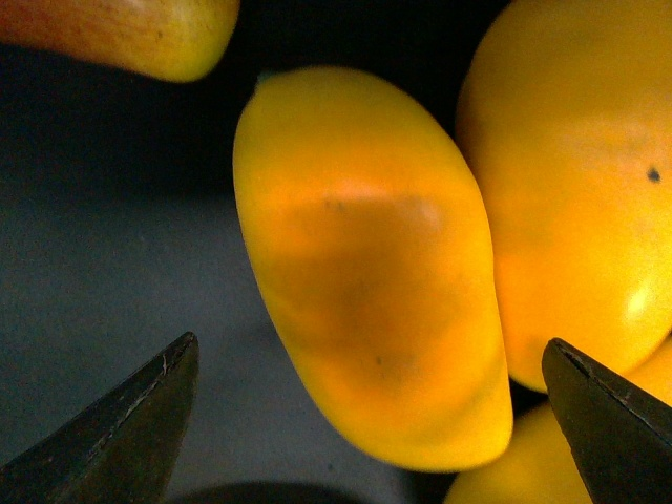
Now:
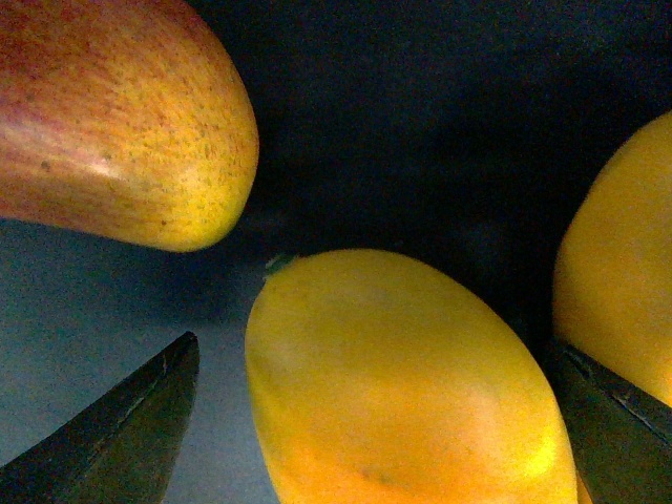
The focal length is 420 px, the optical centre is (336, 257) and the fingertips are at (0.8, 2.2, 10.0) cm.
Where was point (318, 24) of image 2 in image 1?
out of view
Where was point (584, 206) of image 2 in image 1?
[480, 48]
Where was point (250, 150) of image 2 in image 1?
out of view
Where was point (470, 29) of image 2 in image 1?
out of view
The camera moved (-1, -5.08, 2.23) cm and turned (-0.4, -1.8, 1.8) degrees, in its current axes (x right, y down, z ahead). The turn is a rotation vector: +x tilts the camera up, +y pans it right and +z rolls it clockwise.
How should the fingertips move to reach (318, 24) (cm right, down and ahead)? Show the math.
Match in image 1: out of view, so can't triangulate
Depth ~ 11.3 cm
Right of the camera = (x - centre x) * depth / focal length = (318 - 336) * 11.3 / 420 = -0.5 cm
Down from the camera = (y - centre y) * depth / focal length = (24 - 257) * 11.3 / 420 = -6.3 cm
Offset = (right, down, depth) - fingertips = (-0.5, -6.3, 11.3) - (0.8, 2.2, 10.0) = (-1.3, -8.5, 1.3) cm
If I closed now, would that point be between the fingertips? no
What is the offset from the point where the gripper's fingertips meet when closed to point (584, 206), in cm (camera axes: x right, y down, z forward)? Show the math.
Match in image 1: (480, 48)
Lens distortion: small
Without the rotation = (480, 48) rotated by (0.4, 1.8, -1.8) degrees = (489, 37)
Shift in y = 37 - 206 = -169 px
Pixels from centre = 37 - 257 = -220 px
Depth = (focal length * move down - pixels from centre * move ahead) / shift = (420 * (-5.08) - (-220) * 2.23) / (-169) = (-2133.6 - (-490.6)) / (-169) = -1643 / (-169) = 9.7 cm
Right of the camera = (x - centre x) * depth / focal length = (584 - 336) * 9.7 / 420 = 5.7 cm
Down from the camera = (y - centre y) * depth / focal length = (206 - 257) * 9.7 / 420 = -1.2 cm
Offset = (right, down, depth) - fingertips = (5.7, -1.2, 9.7) - (0.8, 2.2, 10.0) = (4.9, -3.4, -0.3) cm
If I closed now, would that point be between the fingertips? no
